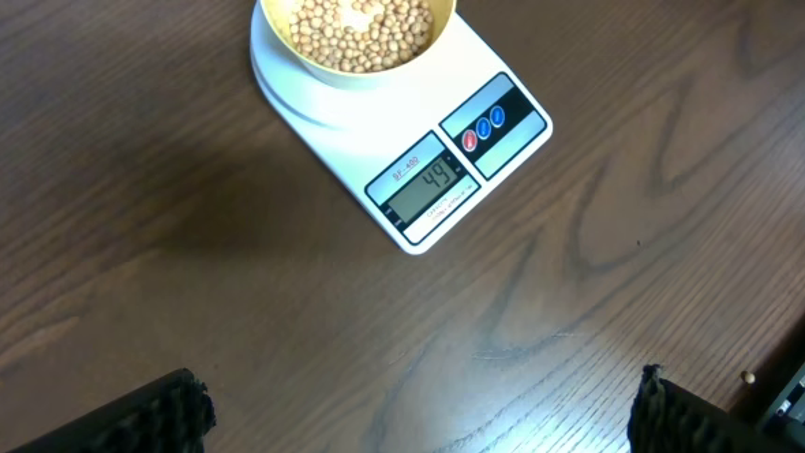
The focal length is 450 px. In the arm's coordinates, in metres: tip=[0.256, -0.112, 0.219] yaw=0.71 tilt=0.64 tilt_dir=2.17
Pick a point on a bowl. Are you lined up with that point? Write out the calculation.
Bowl: pixel (333, 77)
Where the gripper would land, going straight down: (396, 350)
Error right in the image ≈ -0.042 m
Error up in the image ≈ 0.166 m
Image right, in the arm's axes = (cos(yaw), sin(yaw)) = (cos(0.71), sin(0.71)) = (0.758, 0.652)
Image up, in the arm's axes = (-sin(yaw), cos(yaw)) = (-0.652, 0.758)
Move = error right * image right + error up * image up = -0.042 * (0.758, 0.652) + 0.166 * (-0.652, 0.758) = (-0.140, 0.098) m
New position = tip + move = (0.256, -0.112) + (-0.140, 0.098) = (0.116, -0.014) m
Length of the move = sqrt((-0.140)^2 + 0.098^2) = 0.171 m
Lined up (within 0.02 m)? 0.171 >= 0.02, so no
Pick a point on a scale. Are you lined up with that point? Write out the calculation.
Scale: pixel (422, 141)
Where the gripper would land, going straight down: (396, 350)
Error right in the image ≈ 0.016 m
Error up in the image ≈ 0.149 m
Image right, in the arm's axes = (cos(yaw), sin(yaw)) = (cos(0.71), sin(0.71)) = (0.758, 0.652)
Image up, in the arm's axes = (-sin(yaw), cos(yaw)) = (-0.652, 0.758)
Move = error right * image right + error up * image up = 0.016 * (0.758, 0.652) + 0.149 * (-0.652, 0.758) = (-0.085, 0.123) m
New position = tip + move = (0.256, -0.112) + (-0.085, 0.123) = (0.171, 0.011) m
Length of the move = sqrt((-0.085)^2 + 0.123^2) = 0.150 m
Lined up (within 0.02 m)? 0.150 >= 0.02, so no
